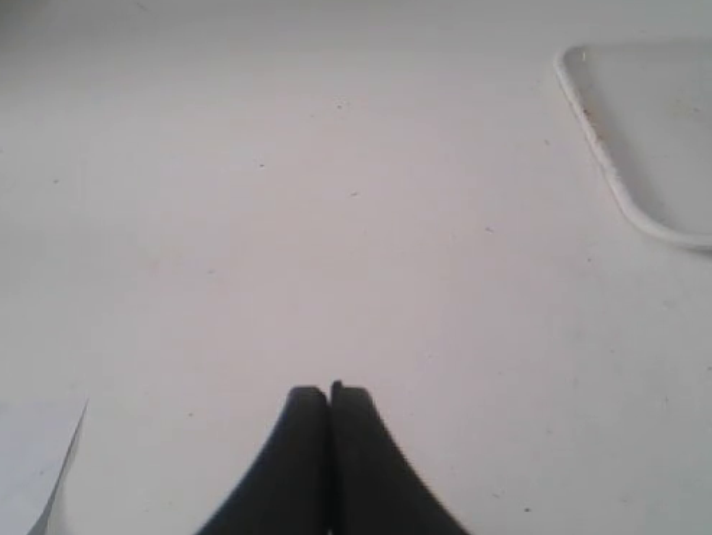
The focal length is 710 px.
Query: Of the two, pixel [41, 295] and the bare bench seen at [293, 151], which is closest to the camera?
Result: Pixel [41, 295].
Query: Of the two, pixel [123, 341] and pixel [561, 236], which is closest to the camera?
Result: Pixel [123, 341].
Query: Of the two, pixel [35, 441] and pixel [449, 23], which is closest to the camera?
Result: Pixel [35, 441].
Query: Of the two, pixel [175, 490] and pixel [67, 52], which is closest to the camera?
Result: Pixel [175, 490].
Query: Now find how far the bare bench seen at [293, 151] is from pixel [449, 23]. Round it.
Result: About 18 cm.
